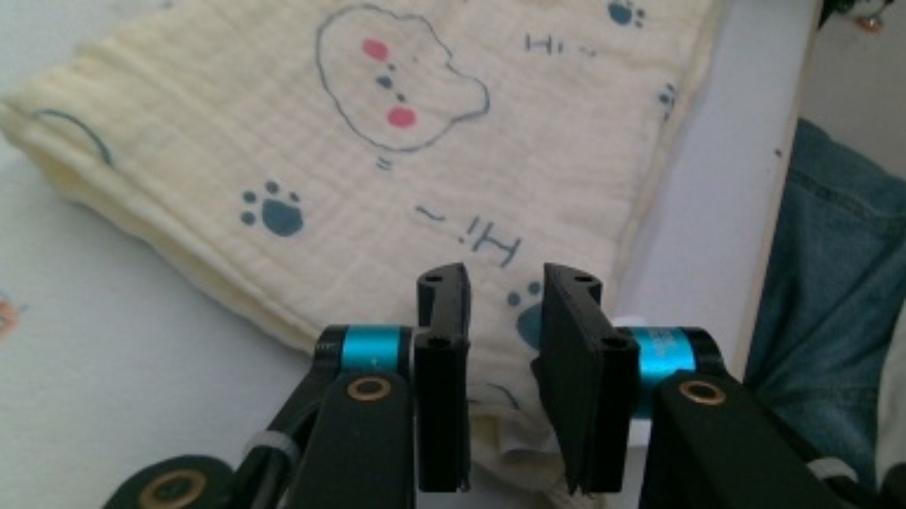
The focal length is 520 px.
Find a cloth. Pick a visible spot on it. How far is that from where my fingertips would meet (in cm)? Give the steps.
Where the fingertips would meet: at (498, 318), depth ≈ 11.4 cm
Cloth: at (337, 145), depth ≈ 14.2 cm
Forward = object depth − fingertip depth = 14.2 − 11.4 = 2.8 cm
Right of the fingertips ≈ -4.2 cm
Down from the fingertips ≈ -4.6 cm
Total distance = √(forward² + right² + down²) = √(2.8² + (-4.2)² + (-4.6)²) = 6.8 cm
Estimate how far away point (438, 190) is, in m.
0.144
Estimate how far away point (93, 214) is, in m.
0.124
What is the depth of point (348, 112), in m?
0.148
